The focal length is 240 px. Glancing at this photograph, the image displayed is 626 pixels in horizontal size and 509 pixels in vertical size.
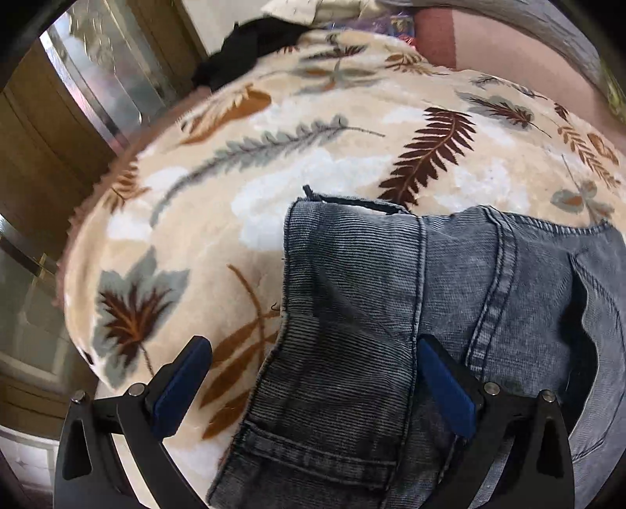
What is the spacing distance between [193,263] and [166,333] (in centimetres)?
5.4

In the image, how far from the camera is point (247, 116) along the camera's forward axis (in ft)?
0.81

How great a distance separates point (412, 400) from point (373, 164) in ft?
0.54

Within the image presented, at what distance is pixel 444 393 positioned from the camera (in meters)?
0.07

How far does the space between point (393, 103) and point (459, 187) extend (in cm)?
15.0

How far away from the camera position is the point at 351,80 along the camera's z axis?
10.47 inches

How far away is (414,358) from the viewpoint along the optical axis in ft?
0.32

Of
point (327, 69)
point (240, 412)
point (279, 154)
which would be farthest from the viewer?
point (327, 69)

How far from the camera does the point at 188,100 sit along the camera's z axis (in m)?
0.40

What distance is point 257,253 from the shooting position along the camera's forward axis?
15.2cm

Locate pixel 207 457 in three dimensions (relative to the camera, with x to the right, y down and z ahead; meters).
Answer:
(-0.066, 0.119, 0.106)

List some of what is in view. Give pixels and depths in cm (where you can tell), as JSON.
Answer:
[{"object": "blanket", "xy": [273, 156], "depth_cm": 20.2}, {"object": "pants", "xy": [352, 313]}, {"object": "black garment", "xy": [250, 47]}]

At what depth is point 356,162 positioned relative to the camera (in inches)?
6.98

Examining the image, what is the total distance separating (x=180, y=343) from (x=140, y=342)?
0.155ft

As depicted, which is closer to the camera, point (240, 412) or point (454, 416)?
point (454, 416)

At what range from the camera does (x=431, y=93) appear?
9.19 inches

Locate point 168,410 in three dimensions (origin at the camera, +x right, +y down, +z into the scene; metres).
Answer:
(-0.049, 0.048, 0.061)

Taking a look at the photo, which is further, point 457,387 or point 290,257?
point 290,257
